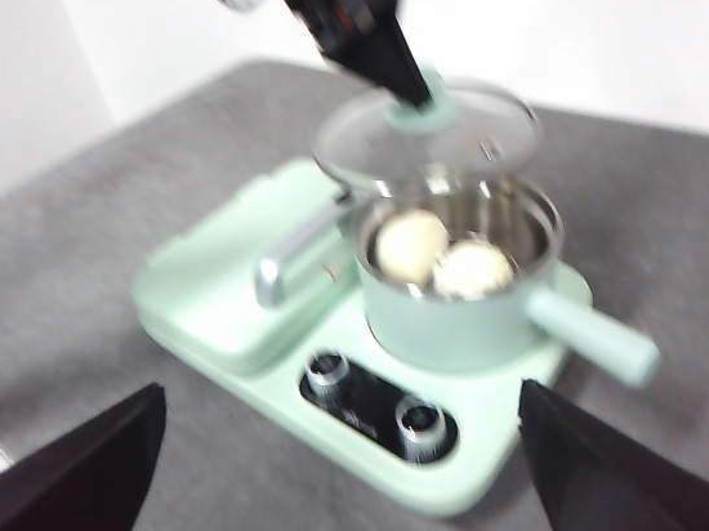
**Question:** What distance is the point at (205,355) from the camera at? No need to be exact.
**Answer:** 48 centimetres

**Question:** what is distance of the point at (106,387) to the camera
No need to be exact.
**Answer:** 56 centimetres

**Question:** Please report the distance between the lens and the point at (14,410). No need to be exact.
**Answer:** 55 centimetres

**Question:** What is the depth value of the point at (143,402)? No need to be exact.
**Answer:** 11 centimetres

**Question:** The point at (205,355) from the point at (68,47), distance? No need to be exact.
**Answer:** 130 centimetres

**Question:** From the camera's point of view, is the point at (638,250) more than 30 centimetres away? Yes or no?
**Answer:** yes

